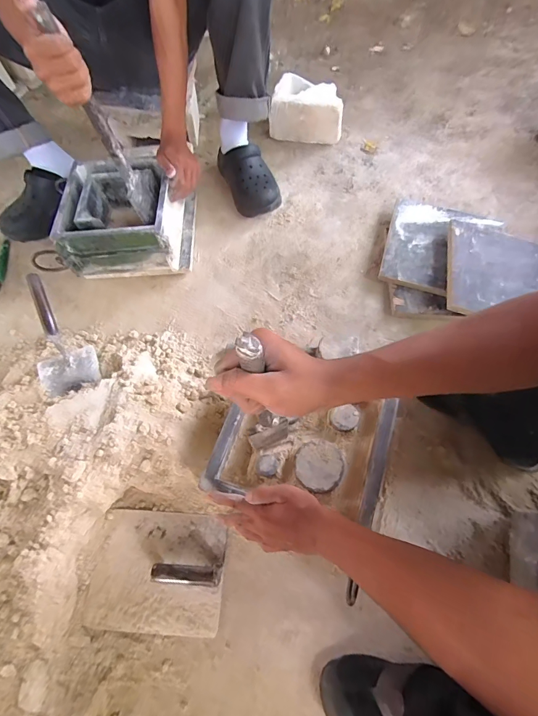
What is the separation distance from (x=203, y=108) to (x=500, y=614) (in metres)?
1.30

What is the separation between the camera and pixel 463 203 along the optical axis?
899 mm

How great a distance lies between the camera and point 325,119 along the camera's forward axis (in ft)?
3.05

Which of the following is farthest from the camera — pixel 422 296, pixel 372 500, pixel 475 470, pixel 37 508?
pixel 422 296

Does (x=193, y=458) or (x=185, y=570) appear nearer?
(x=185, y=570)

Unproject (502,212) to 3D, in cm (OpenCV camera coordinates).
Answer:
(56.8, -35.4, 86.3)

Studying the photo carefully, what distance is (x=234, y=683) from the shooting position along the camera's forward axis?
506 mm

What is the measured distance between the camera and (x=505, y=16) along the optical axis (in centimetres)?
136.2

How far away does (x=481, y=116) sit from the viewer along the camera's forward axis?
1.05 meters

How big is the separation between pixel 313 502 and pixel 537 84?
57.35 inches

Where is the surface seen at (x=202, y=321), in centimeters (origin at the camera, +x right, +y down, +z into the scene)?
(-14.5, -7.9, 76.6)

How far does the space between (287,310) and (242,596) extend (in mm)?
532

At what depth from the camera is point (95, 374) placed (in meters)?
0.69

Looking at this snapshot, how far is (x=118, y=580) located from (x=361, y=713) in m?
0.39

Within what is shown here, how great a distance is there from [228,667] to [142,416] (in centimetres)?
39.2

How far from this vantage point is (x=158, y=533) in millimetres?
586

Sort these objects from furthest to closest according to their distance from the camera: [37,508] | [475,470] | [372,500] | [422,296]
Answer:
[422,296]
[475,470]
[37,508]
[372,500]

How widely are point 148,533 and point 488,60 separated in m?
1.72

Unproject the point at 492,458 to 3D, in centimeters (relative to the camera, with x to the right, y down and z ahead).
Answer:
(38.7, 17.5, 61.5)

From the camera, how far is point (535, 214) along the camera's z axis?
860 millimetres

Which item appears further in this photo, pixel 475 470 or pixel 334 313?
pixel 334 313

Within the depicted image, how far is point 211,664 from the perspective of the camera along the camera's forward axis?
515 millimetres

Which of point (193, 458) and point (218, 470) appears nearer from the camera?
point (218, 470)
